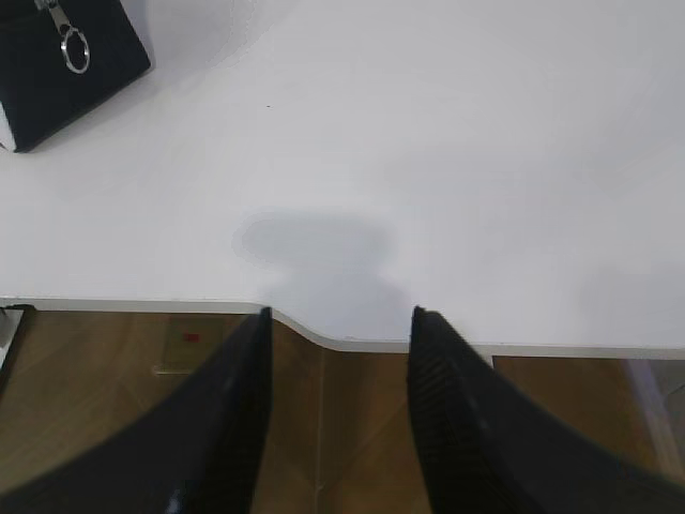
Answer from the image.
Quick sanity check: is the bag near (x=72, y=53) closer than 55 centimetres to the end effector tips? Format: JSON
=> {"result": true}
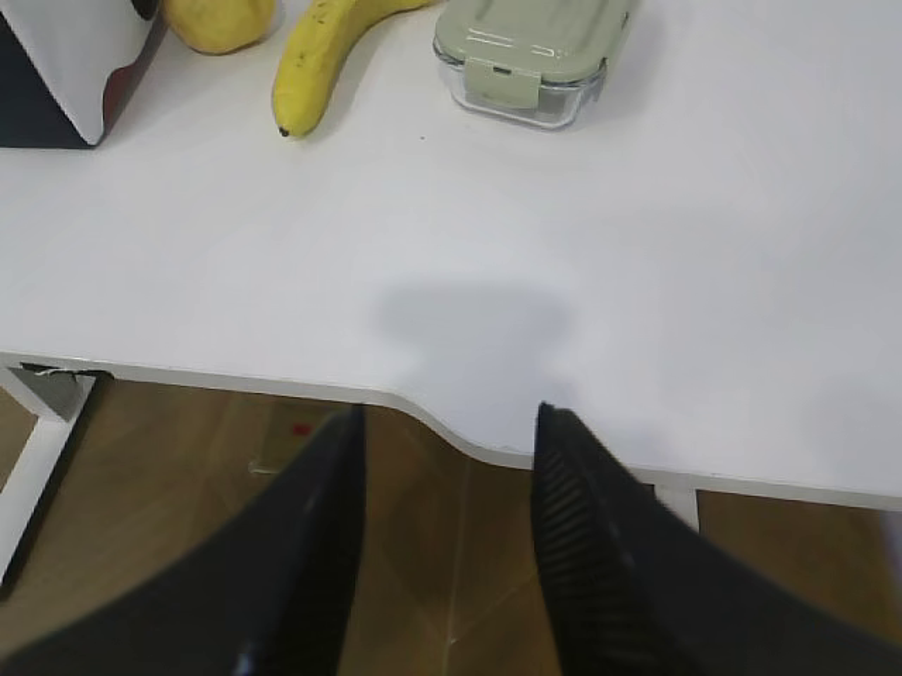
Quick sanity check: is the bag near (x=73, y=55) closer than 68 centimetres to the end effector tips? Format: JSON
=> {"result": true}
